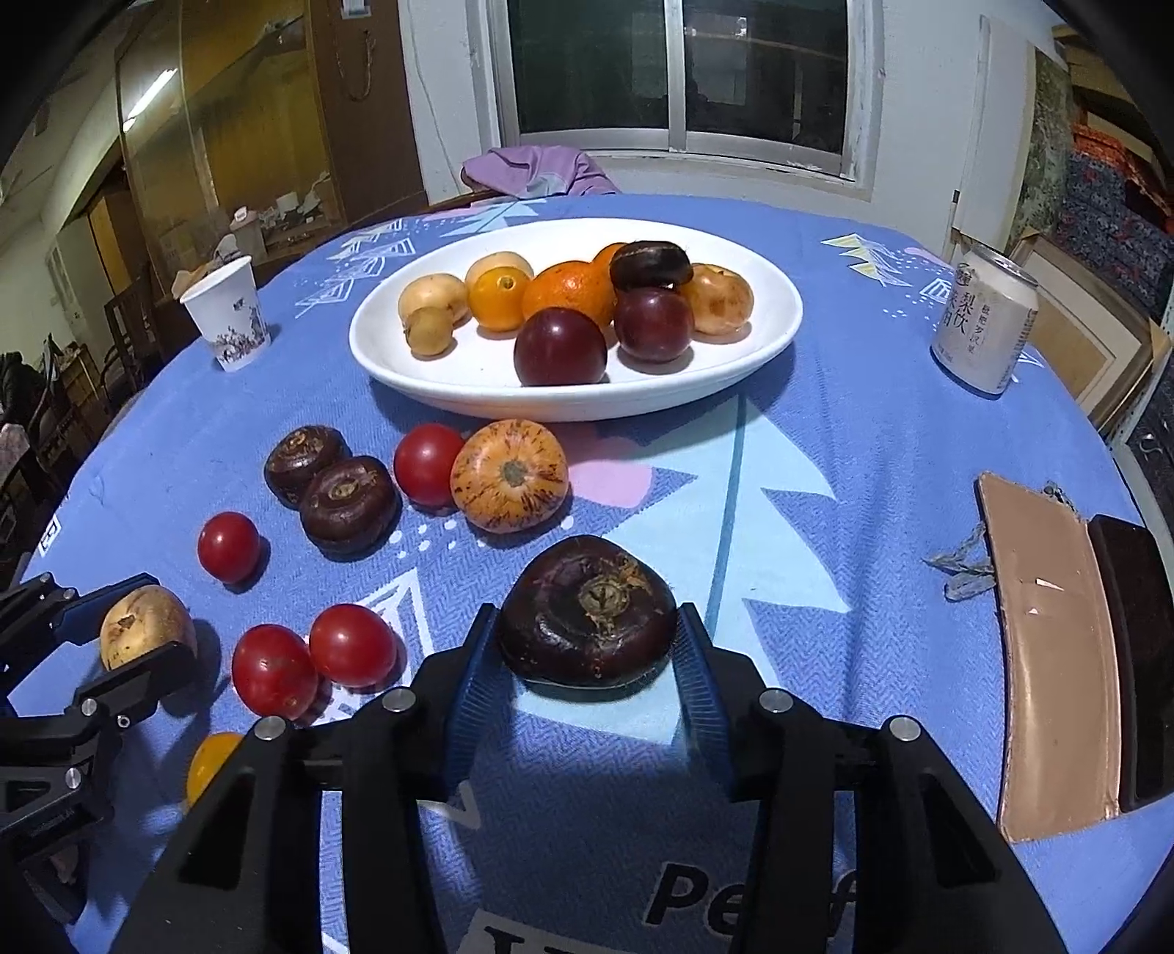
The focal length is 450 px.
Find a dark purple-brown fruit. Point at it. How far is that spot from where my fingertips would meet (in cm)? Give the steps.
Where the fingertips would meet: at (593, 625), depth ≈ 12.9 cm
Dark purple-brown fruit: at (588, 617), depth ≈ 10.9 cm
Ahead = object depth - fingertip depth = 10.9 - 12.9 = -2.0 cm
Right of the fingertips ≈ -0.1 cm
Down from the fingertips ≈ -0.8 cm
Distance = sqrt(ahead^2 + right^2 + down^2) = sqrt((-2.0)^2 + (-0.1)^2 + (-0.8)^2) = 2.2 cm
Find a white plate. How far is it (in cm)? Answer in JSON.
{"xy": [381, 343], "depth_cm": 22.0}
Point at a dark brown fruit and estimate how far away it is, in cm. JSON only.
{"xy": [307, 448], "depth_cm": 17.1}
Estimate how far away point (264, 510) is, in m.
0.178
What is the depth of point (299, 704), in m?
0.107
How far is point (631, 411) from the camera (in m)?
0.172
